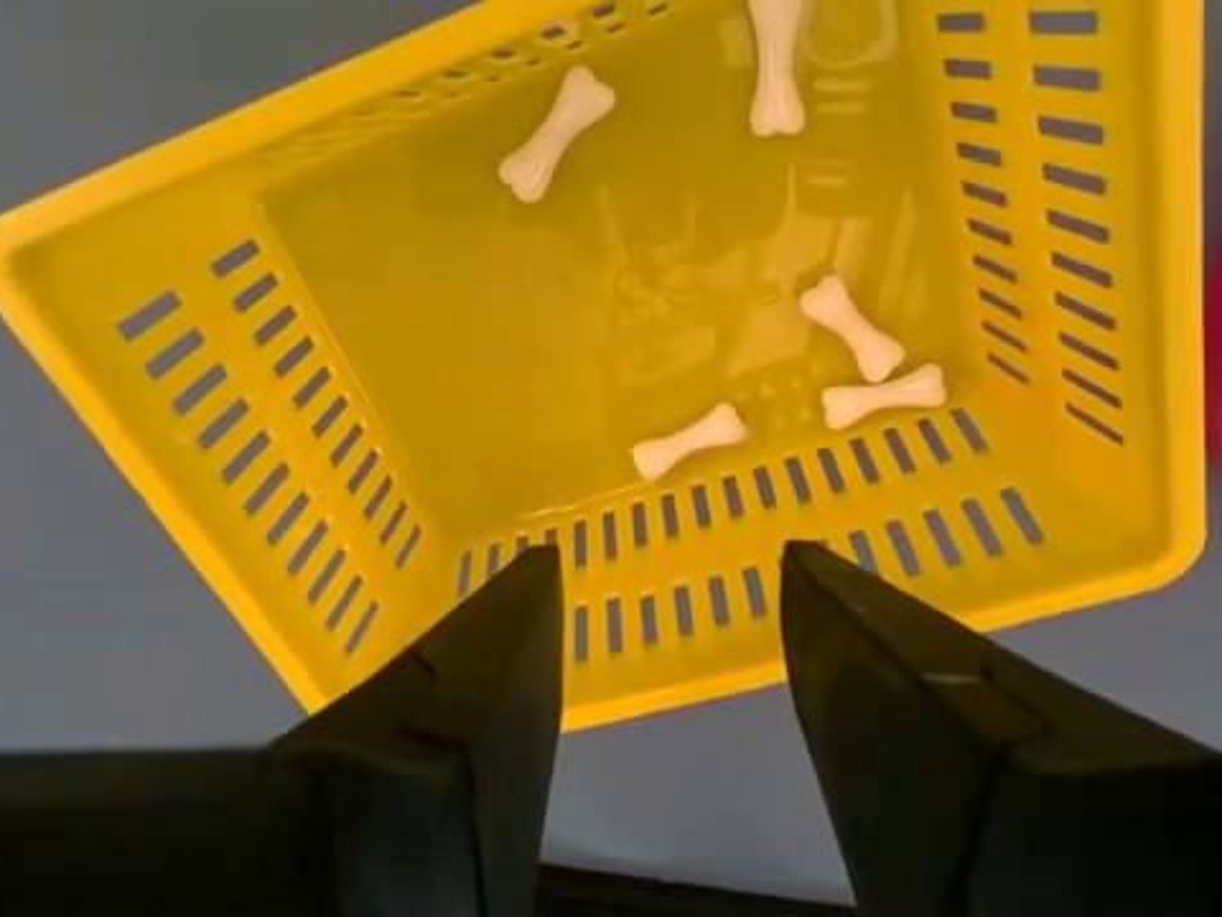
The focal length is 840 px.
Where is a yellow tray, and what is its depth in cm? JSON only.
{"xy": [418, 334], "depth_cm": 17.1}
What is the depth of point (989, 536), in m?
0.148
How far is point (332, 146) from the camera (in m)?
0.150
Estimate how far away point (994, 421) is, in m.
0.165
